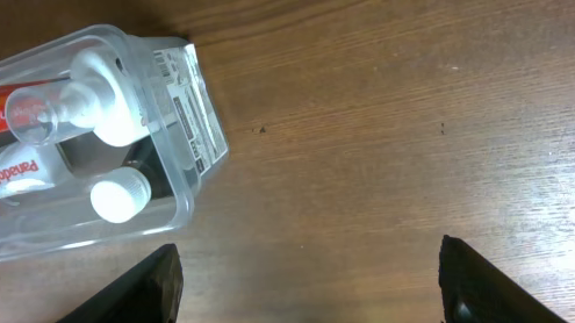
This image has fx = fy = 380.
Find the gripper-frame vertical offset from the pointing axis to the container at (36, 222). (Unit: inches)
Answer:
down by 7.6
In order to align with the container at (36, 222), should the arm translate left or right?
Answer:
left
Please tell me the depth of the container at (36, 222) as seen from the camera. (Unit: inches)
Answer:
16.0
